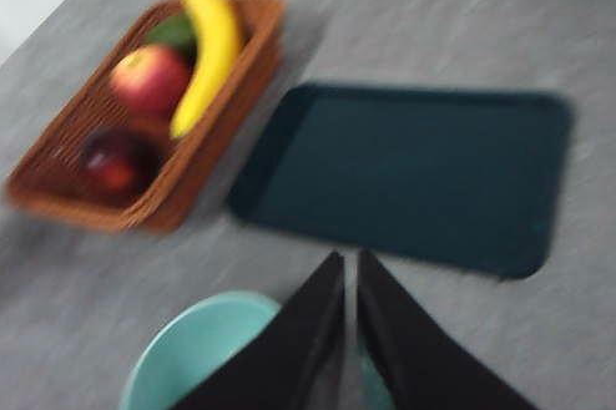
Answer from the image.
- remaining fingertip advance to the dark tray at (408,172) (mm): 299
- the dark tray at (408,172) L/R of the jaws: right
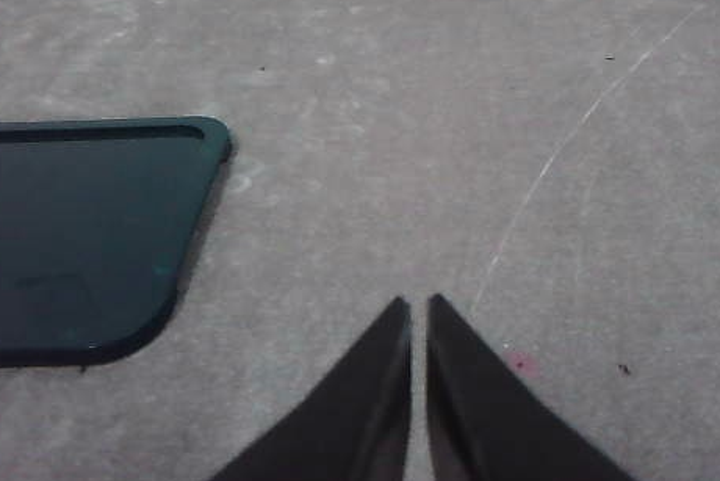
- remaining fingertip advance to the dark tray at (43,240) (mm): 172
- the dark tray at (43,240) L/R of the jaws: left
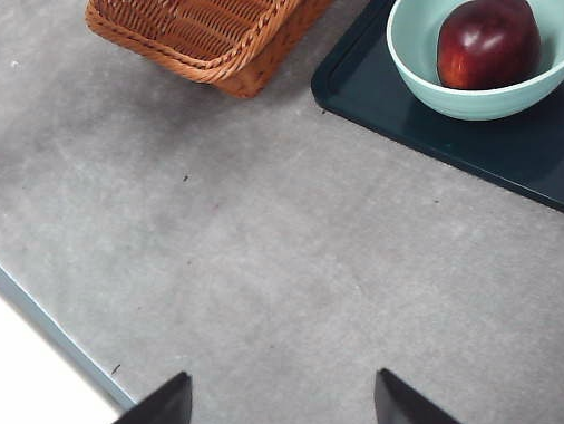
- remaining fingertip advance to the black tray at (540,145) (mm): 222
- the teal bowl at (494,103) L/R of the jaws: right
